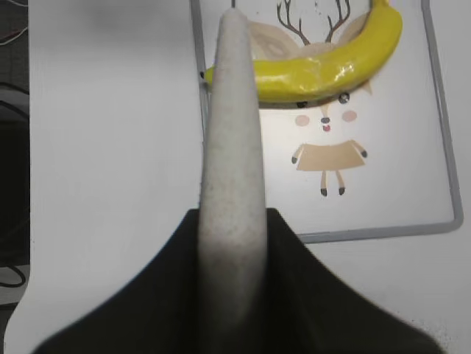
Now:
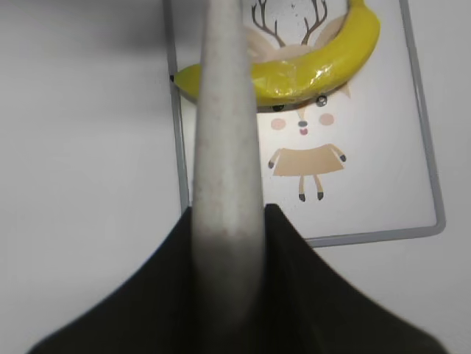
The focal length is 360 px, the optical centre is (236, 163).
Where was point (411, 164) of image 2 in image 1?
[431, 161]
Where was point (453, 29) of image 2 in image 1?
out of view
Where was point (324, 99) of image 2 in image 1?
[347, 96]
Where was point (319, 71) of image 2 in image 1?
[343, 68]
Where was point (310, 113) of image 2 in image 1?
[333, 109]
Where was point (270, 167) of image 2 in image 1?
[293, 162]
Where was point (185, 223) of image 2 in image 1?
on the gripper
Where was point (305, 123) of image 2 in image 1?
[328, 120]
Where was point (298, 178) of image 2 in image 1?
[320, 173]
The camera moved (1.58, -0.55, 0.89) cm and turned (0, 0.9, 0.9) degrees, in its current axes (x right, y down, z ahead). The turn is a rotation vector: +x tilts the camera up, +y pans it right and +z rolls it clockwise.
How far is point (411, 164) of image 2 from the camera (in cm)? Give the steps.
Same point in image 1: (431, 161)
Lens distortion: small
Without the rotation = (431, 161) rotated by (0, -0.9, -0.9) degrees = (424, 158)
Parallax in x = 424 - 411 = 13 px
Pixels from centre = 424 - 236 = 188 px
Depth = (focal length × move right - pixels from centre × move ahead) / parallax = (360 × 1.58 - 188 × 0.89) / 13 = (568.8 - 167.32) / 13 = 401.48 / 13 = 30.9 cm
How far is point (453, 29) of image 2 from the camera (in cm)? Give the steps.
Same point in image 1: out of view, so can't triangulate
Depth ≈ 32.0 cm
